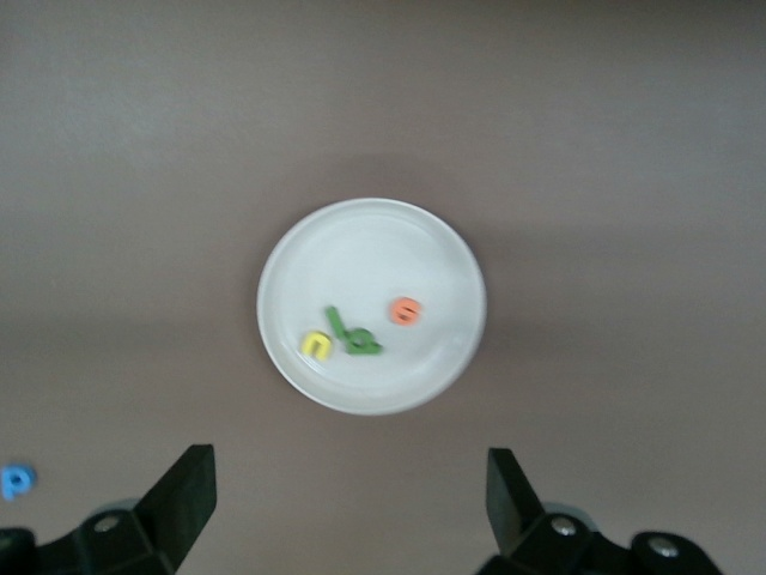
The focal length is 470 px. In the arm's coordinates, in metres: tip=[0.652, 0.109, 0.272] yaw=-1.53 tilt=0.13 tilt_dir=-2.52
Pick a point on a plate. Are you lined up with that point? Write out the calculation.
Plate: at (374, 296)
Going straight down, the gripper lands at: (350, 291)
Offset right in the picture ≈ 0.021 m
Offset up in the picture ≈ -0.006 m
Picture right, in the arm's axes = (cos(yaw), sin(yaw)) = (cos(-1.53), sin(-1.53)) = (0.041, -0.999)
Picture up, in the arm's axes = (-sin(yaw), cos(yaw)) = (0.999, 0.041)
Move = offset right * picture right + offset up * picture up = 0.021 * (0.041, -0.999) + (-0.006) * (0.999, 0.041) = (-0.005, -0.021) m
New position = tip + move = (0.652, 0.109) + (-0.005, -0.021) = (0.647, 0.088) m
Length of the move = sqrt((-0.005)^2 + (-0.021)^2) = 0.022 m
Lined up (within 0.02 m)? 0.022 >= 0.02, so no
